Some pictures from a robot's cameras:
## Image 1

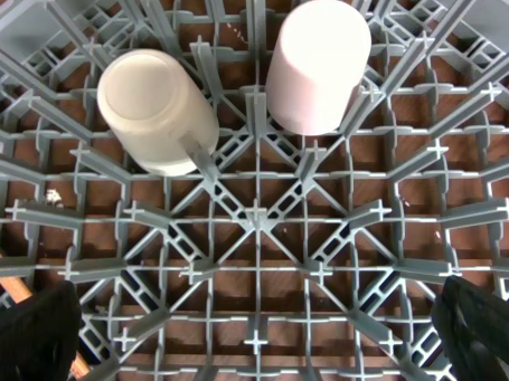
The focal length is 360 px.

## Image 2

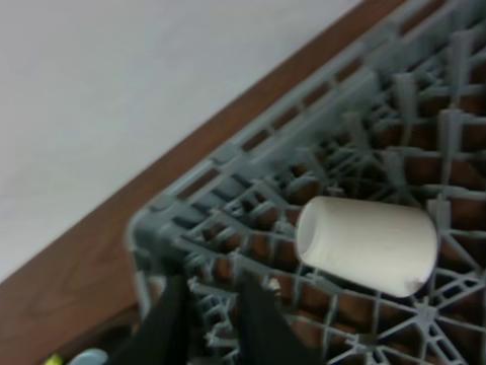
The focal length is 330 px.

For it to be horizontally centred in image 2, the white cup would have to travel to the left.
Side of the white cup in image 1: left.
